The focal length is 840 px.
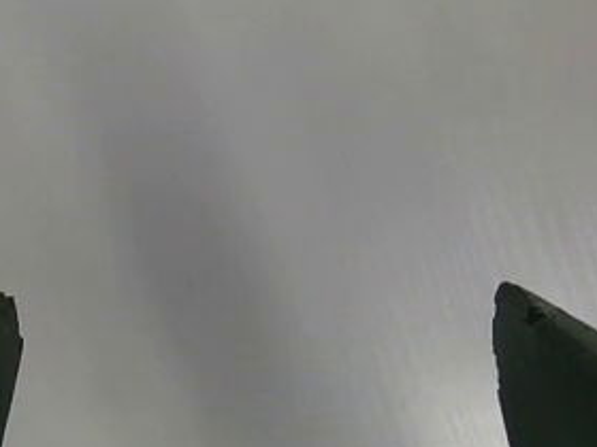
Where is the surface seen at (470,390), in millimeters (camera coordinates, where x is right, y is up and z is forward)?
(55, -54, 274)

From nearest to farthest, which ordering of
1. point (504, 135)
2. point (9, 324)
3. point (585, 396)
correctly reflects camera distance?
point (585, 396)
point (9, 324)
point (504, 135)

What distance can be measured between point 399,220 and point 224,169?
0.202ft

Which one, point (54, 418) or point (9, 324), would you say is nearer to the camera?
point (9, 324)

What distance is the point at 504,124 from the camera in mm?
273

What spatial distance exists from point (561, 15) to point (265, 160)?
107 millimetres

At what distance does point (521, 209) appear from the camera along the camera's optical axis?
0.272 m

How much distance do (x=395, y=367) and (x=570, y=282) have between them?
62 millimetres

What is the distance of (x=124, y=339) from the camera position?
28.9 centimetres

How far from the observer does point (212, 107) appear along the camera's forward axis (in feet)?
0.937

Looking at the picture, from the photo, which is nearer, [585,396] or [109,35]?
[585,396]

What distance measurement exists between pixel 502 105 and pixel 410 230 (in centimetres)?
5.0

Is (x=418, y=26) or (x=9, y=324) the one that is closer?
(x=9, y=324)

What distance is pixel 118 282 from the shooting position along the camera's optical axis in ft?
0.950

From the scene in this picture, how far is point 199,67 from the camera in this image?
286 millimetres

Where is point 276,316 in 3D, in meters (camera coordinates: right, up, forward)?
(-0.008, -0.031, 0.282)

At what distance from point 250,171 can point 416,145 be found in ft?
0.184

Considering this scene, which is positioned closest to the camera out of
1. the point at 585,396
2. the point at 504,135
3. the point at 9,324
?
the point at 585,396

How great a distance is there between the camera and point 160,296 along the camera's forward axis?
0.288m

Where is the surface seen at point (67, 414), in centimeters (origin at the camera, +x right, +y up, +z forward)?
(-8.2, -6.8, 29.2)

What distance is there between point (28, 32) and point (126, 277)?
96 millimetres

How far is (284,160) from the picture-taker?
0.282 metres

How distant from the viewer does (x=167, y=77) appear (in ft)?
0.944
